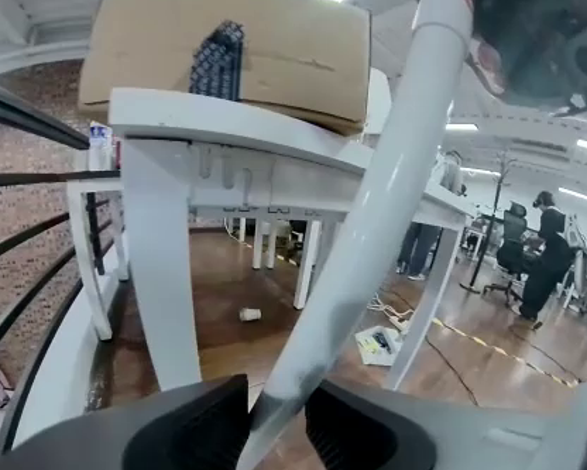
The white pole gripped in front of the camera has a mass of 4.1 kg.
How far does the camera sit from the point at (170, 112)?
11.4 cm

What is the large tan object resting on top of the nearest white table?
It is a cardboard box.

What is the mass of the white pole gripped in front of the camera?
The white pole has a mass of 4.1 kg.

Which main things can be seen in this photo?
Tables, a box, a white pole, railings, people, an office chair

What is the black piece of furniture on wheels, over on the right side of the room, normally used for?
It is normally used for sitting on while working at a desk.

